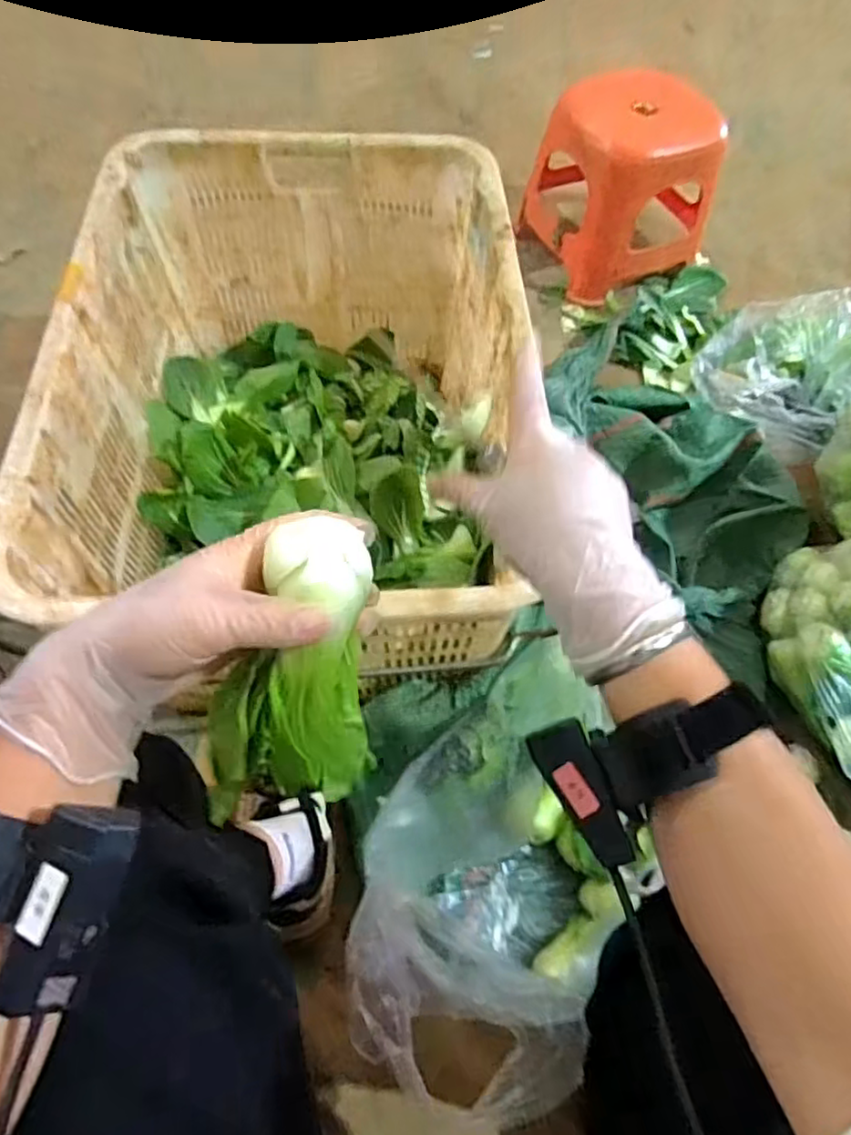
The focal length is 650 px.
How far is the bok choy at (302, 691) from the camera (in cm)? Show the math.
Opposite edges: (292, 521), (288, 798)
Physical size ≈ 14.1 cm
Size in pixels = √((292 − 288)² + (798 − 521)²) = 277 px
Distance = focal length × physical size ÷ size in pixels = 650 × 14.1 ÷ 277 = 33.1 cm
